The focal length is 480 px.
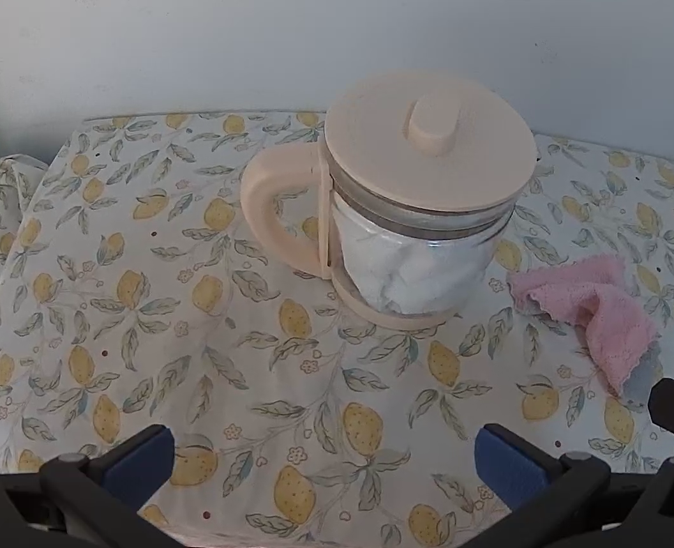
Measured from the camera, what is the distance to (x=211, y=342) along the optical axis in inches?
16.40

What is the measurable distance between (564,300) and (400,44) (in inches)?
13.42

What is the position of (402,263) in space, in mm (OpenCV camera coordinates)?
(48, -8, 348)

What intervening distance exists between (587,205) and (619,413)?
25.9cm

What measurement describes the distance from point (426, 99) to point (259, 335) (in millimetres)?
246

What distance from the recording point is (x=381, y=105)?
33.9cm

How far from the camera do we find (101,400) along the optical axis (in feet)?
1.257

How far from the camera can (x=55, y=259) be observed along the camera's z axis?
475mm

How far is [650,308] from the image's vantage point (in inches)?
17.50

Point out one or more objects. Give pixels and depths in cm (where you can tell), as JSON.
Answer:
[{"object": "beige lid", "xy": [431, 149], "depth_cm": 30.8}, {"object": "crumpled pink cloth", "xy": [591, 315], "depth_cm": 41.5}, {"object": "glass jug", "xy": [409, 251]}, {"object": "lemon-print tablecloth", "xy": [198, 334], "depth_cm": 41.8}]

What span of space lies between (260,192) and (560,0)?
41.0 cm

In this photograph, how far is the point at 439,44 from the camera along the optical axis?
51.0 cm

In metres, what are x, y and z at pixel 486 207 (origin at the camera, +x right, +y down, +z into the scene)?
(0.094, -0.043, 0.290)

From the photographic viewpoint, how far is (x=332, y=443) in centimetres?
37.1

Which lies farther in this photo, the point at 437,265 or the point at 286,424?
the point at 286,424

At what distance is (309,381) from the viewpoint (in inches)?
15.75

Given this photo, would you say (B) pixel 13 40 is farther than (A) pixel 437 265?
Yes

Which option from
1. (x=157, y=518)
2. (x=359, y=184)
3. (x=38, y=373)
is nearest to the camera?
(x=359, y=184)
